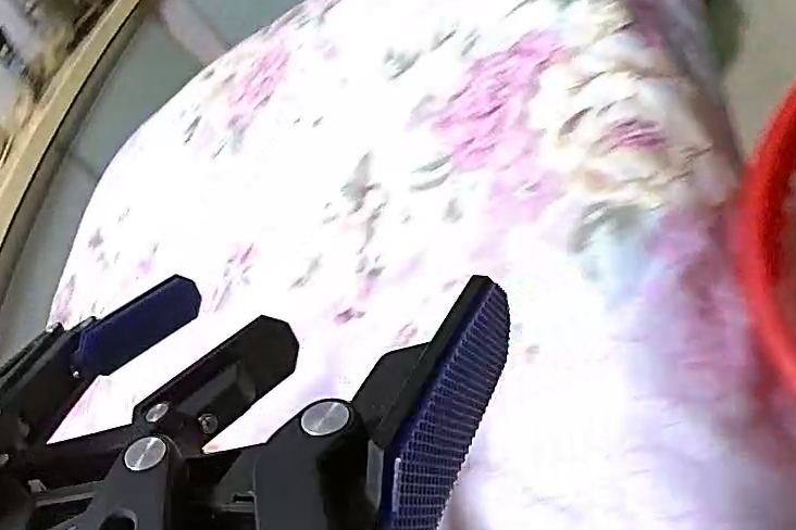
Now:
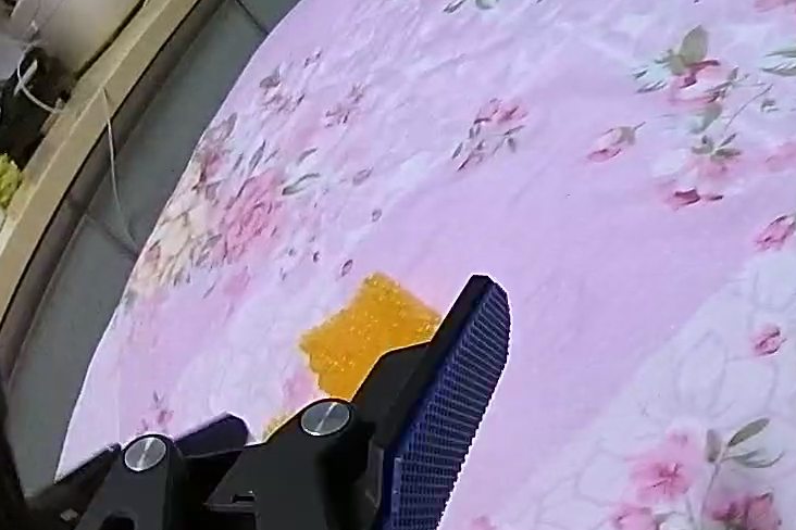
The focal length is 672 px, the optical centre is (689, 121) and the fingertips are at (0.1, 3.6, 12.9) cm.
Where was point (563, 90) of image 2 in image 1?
[280, 226]
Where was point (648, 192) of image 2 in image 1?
[324, 315]
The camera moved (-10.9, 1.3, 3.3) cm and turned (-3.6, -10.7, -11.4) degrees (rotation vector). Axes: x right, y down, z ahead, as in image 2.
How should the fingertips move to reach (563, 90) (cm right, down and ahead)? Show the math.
Same point in image 1: (280, 226)
Lens distortion: too large to triangulate
Estimated depth ≈ 33.1 cm
Right of the camera = (x − centre x) × depth / focal length = (563 − 689) × 33.1 / 672 = -6.2 cm
Down from the camera = (y − centre y) × depth / focal length = (90 − 121) × 33.1 / 672 = -1.5 cm
Offset = (right, down, depth) − fingertips = (-6.2, -1.5, 33.1) − (0.1, 3.6, 12.9) = (-6.3, -5.1, 20.2) cm
If I closed now, would that point be between the fingertips? no
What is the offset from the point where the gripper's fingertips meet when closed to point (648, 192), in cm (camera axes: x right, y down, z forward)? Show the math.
Same point in image 1: (324, 315)
Lens distortion: too large to triangulate
Estimated depth ≈ 25.9 cm
Right of the camera = (x − centre x) × depth / focal length = (648 − 689) × 25.9 / 672 = -1.6 cm
Down from the camera = (y − centre y) × depth / focal length = (192 − 121) × 25.9 / 672 = 2.7 cm
Offset = (right, down, depth) − fingertips = (-1.6, 2.7, 25.9) − (0.1, 3.6, 12.9) = (-1.7, -0.9, 13.0) cm
If I closed now, would that point be between the fingertips? no
